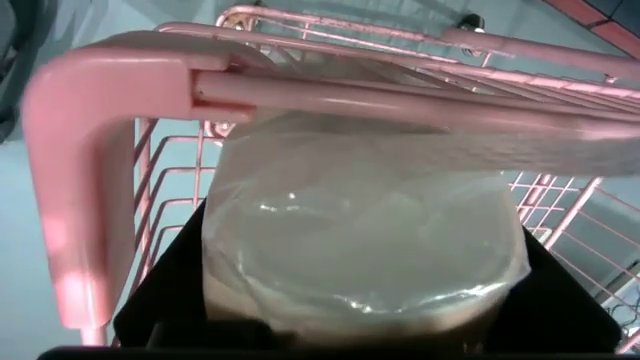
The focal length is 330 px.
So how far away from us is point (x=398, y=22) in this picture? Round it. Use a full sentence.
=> Along the camera's viewing axis, point (x=398, y=22) is 74 centimetres out.
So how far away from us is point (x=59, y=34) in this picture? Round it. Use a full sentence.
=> Along the camera's viewing axis, point (x=59, y=34) is 62 centimetres out.
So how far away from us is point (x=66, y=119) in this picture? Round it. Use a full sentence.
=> Along the camera's viewing axis, point (x=66, y=119) is 7 centimetres out.
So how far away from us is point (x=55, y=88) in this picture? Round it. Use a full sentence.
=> Along the camera's viewing axis, point (x=55, y=88) is 6 centimetres out.
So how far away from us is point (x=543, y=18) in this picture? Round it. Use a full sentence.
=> Along the camera's viewing axis, point (x=543, y=18) is 81 centimetres out.
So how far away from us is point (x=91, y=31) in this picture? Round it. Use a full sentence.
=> Along the camera's viewing axis, point (x=91, y=31) is 62 centimetres out.
